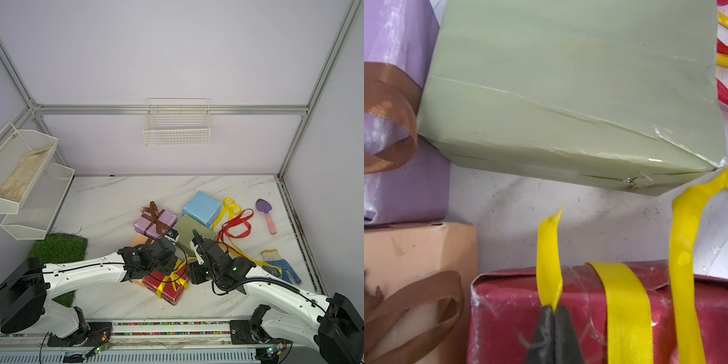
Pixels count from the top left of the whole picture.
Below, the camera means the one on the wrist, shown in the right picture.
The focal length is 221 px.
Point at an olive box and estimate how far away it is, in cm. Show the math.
Pixel: (572, 85)
Edge pixels: (422, 97), (717, 97)
Apparent size = 717 - 422 = 295 px
Real size ≈ 16.8 cm
Distance = focal length * real size / apparent size = 221 * 16.8 / 295 = 12.6 cm
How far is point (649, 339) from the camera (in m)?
0.09
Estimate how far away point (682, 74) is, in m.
0.13
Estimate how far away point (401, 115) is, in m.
0.10
